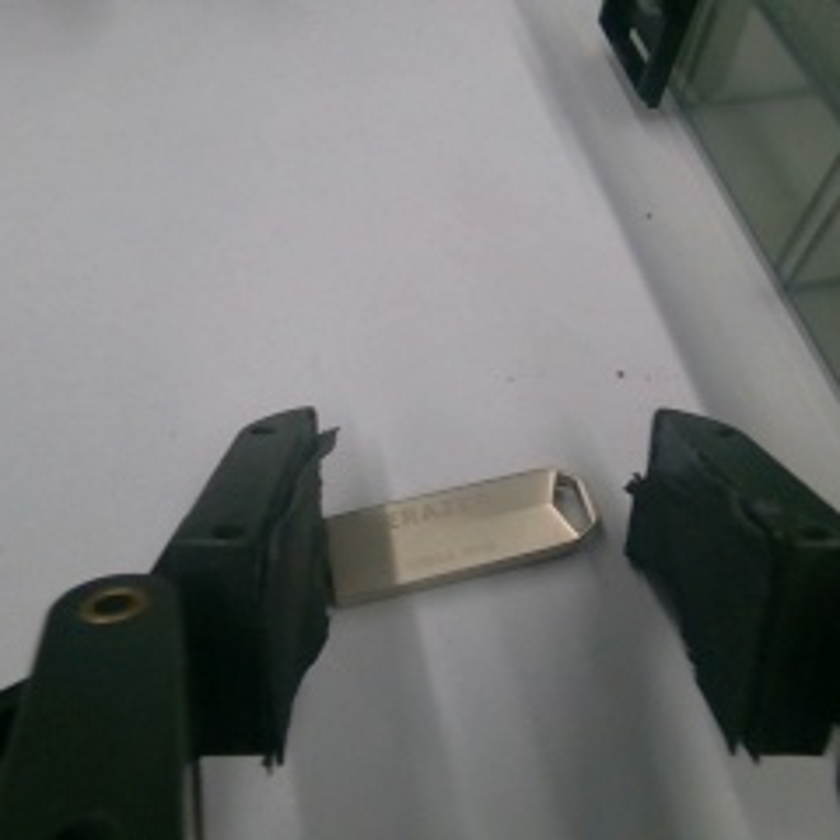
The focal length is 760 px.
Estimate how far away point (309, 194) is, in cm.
14.6
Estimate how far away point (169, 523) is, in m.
0.112
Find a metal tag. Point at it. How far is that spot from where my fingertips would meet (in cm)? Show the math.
Where the fingertips would meet: pixel (477, 464), depth ≈ 11.2 cm
Metal tag: pixel (453, 533), depth ≈ 10.9 cm
Ahead = object depth - fingertip depth = 10.9 - 11.2 = -0.3 cm
Right of the fingertips ≈ -0.4 cm
Down from the fingertips ≈ 1.0 cm
Distance = sqrt(ahead^2 + right^2 + down^2) = sqrt((-0.3)^2 + (-0.4)^2 + 1.0^2) = 1.1 cm
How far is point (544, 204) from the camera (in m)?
0.144
